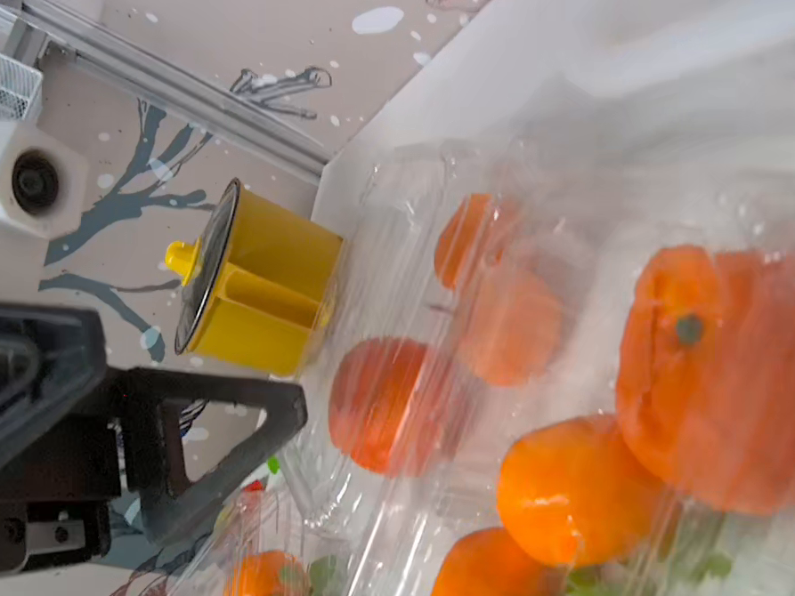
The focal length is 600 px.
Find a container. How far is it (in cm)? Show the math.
Position in the image: (258, 264)
Edge pixels: (217, 357), (269, 201)
Apparent size = sqrt((269 - 217)^2 + (357 - 201)^2) = 164 px
Real size: about 14.8 cm
Distance from the camera = focal length * real size / apparent size = 600 * 14.8 / 164 = 54.1 cm
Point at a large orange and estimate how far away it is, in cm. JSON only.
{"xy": [763, 353], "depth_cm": 15.3}
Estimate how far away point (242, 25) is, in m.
0.669
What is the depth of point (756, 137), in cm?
24.1
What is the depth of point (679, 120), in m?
0.279
